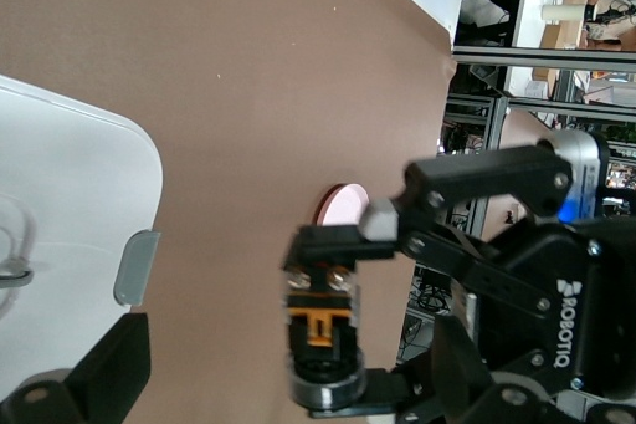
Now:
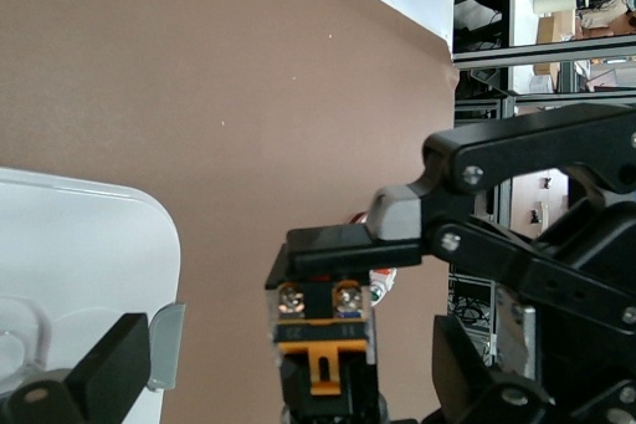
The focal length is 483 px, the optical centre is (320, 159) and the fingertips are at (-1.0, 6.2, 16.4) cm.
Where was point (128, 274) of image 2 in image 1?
[112, 195]
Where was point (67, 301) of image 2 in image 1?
[54, 208]
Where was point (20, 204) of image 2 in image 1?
[21, 113]
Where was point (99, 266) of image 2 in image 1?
[86, 183]
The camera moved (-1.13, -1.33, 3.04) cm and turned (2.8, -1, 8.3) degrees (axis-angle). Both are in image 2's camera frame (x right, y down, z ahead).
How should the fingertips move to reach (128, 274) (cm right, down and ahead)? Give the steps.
Match in image 1: (112, 195)
Lens distortion: small
Corrected for the turn = (112, 195) rotated by (-2.8, 1, -8.3) degrees = (130, 248)
Shift in y = 248 - 274 = -26 px
Pixels from centre = 248 - 159 = 89 px
Depth = (focal length × move down - pixels from centre × move ahead) / shift = (483 × (-1.33) - 89 × 3.04) / (-26) = (-642.39 - 270.56) / (-26) = -912.95 / (-26) = 35.1 cm
Right of the camera ≈ -14.1 cm
Down from the camera ≈ 8.4 cm
From the fingertips = (right, down, depth) - fingertips = (-14.1, 8.4, 35.1) - (-1.0, 6.2, 16.4) = (-13.1, 2.2, 18.7) cm
Is that point where the fingertips would close? no
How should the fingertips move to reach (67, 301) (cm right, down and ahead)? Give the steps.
Match in image 1: (54, 208)
Lens distortion: small
Corrected for the turn = (54, 208) rotated by (-2.8, 1, -8.3) degrees = (74, 269)
Shift in y = 269 - 301 = -32 px
Pixels from centre = 269 - 159 = 110 px
Depth = (focal length × move down - pixels from centre × move ahead) / shift = (483 × (-1.33) - 110 × 3.04) / (-32) = (-642.39 - 334.4) / (-32) = -976.79 / (-32) = 30.5 cm
Right of the camera ≈ -16.1 cm
Down from the camera ≈ 9.1 cm
From the fingertips = (right, down, depth) - fingertips = (-16.1, 9.1, 30.5) - (-1.0, 6.2, 16.4) = (-15.1, 2.9, 14.1) cm
Is that point where the fingertips would close? no
